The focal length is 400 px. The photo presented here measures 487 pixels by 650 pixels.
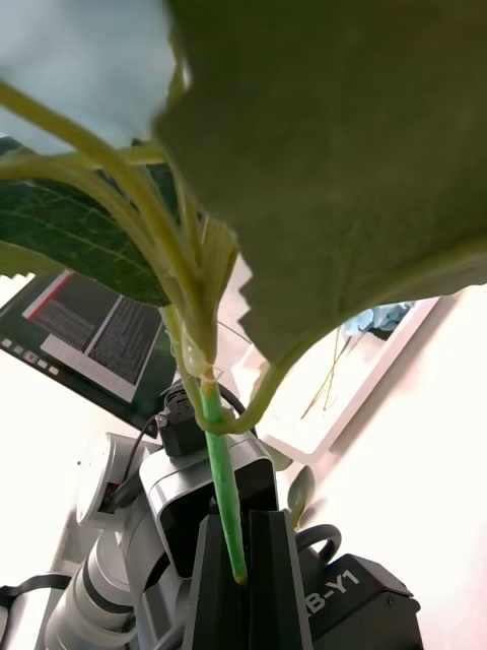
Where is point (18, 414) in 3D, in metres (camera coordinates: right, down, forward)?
(-1.257, 0.507, 2.268)

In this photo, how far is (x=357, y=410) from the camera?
0.617 meters

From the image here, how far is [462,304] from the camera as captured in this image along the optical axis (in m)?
0.538

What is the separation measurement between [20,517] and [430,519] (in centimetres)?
229.0

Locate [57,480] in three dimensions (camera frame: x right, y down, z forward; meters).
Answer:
(-1.018, 0.869, 2.226)

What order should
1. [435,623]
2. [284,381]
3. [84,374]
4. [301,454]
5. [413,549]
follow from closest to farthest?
1. [435,623]
2. [413,549]
3. [301,454]
4. [284,381]
5. [84,374]

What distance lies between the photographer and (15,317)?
124.3 cm

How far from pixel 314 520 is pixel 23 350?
3.292 feet

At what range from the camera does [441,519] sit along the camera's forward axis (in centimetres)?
41.7

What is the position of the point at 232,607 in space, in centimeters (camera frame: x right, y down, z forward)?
(-0.1, 6.0, 8.4)

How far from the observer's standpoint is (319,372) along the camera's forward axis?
2.448ft

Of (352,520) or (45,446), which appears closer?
(352,520)

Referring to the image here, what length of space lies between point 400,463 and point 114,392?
100.1 centimetres

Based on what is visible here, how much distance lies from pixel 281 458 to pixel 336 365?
195mm

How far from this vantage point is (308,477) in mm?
638

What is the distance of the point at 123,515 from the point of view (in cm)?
26.3

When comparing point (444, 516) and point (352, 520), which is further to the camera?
point (352, 520)

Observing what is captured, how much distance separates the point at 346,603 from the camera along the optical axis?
142 mm

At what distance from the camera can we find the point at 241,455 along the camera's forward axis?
137mm

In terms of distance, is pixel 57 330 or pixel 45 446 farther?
pixel 45 446

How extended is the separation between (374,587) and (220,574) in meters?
0.088

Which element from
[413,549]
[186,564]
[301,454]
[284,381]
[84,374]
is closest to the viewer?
[186,564]

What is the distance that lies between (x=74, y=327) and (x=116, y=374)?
20.8 cm
